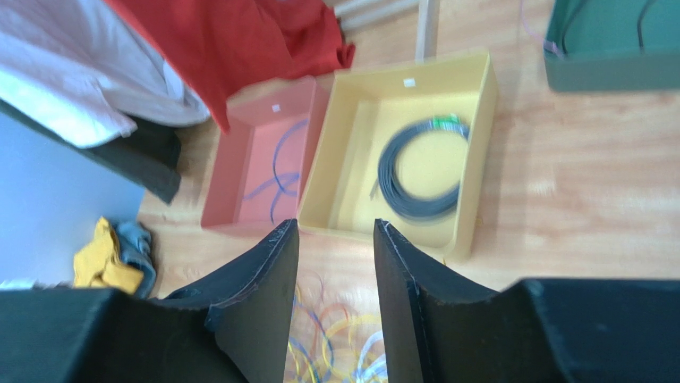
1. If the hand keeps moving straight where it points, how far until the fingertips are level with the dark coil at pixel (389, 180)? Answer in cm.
18.0
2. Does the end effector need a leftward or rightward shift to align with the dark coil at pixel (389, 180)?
right
